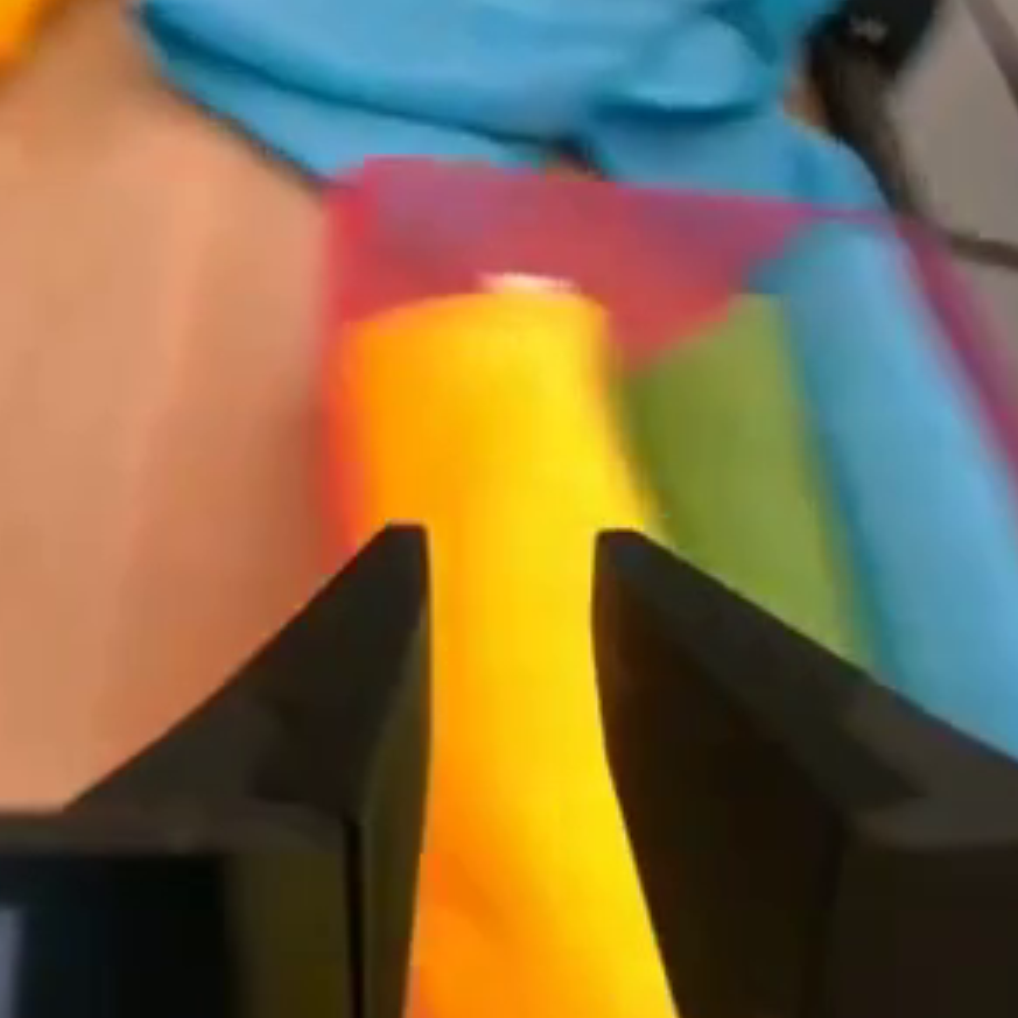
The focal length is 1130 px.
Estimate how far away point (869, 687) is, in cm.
7.2
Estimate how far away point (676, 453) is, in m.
0.295
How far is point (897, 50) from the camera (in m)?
0.512
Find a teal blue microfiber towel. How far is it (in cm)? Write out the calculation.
Location: (519, 22)
Edge pixels: (160, 60), (803, 42)
Apparent size = √((803 - 160)² + (60 - 42)²) = 643 px
Physical size ≈ 24.5 cm
Depth = focal length × physical size / apparent size = 1130 × 24.5 / 643 = 43.1 cm
